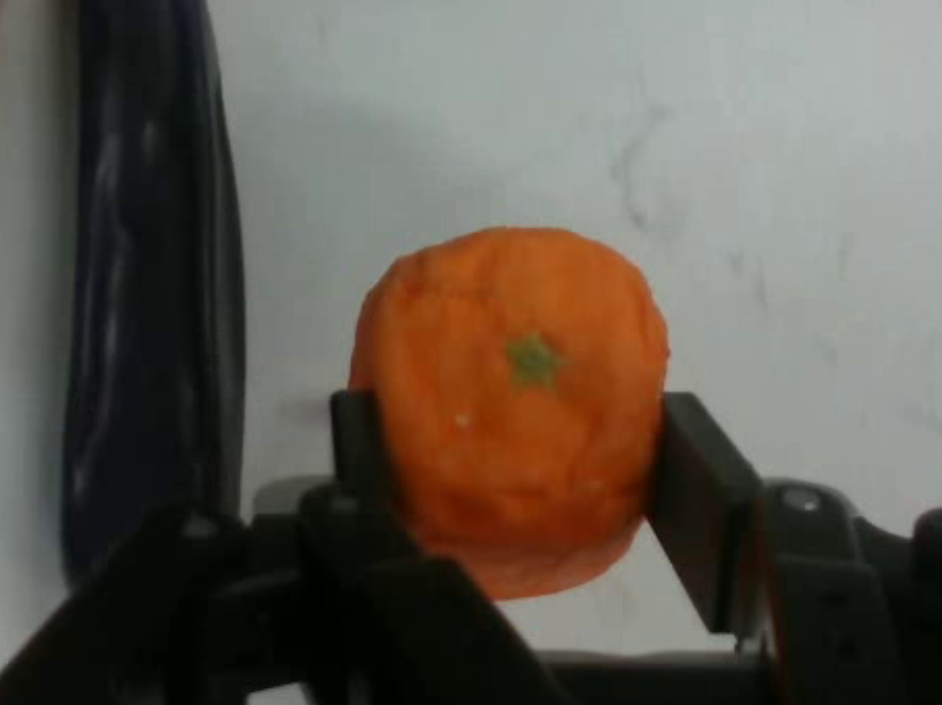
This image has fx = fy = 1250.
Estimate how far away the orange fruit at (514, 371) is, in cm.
17.6
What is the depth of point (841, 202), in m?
0.300
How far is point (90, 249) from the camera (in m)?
0.269
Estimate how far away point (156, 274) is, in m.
0.266
